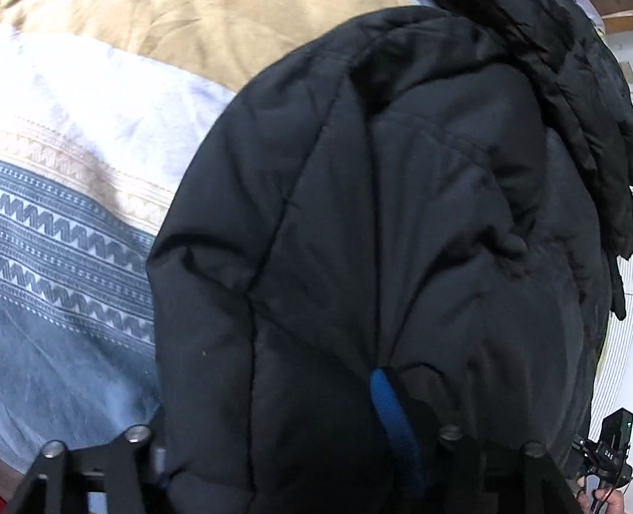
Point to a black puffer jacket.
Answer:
(374, 214)

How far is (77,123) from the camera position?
0.098 m

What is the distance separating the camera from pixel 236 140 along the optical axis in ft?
0.317

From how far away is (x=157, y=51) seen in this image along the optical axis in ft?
0.363

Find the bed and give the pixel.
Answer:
(22,214)

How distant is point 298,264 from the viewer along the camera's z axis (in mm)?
100

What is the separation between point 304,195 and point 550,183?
160mm

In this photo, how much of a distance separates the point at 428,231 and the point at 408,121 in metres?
0.048

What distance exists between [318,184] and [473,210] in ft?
0.245

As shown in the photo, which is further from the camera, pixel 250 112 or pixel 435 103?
pixel 435 103

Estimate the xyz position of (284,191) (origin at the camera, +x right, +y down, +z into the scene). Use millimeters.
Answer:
(-11, -22, 102)

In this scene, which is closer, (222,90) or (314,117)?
(314,117)

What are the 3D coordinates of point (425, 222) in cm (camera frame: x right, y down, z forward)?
(4.4, -1.5, 12.0)

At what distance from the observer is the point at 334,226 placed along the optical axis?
0.102 m

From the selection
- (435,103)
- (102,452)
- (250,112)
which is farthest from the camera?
(435,103)

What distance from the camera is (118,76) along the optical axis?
0.104m

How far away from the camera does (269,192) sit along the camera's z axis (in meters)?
0.100

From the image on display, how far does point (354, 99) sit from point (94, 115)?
0.111 meters

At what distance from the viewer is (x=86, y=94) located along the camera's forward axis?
9.8cm
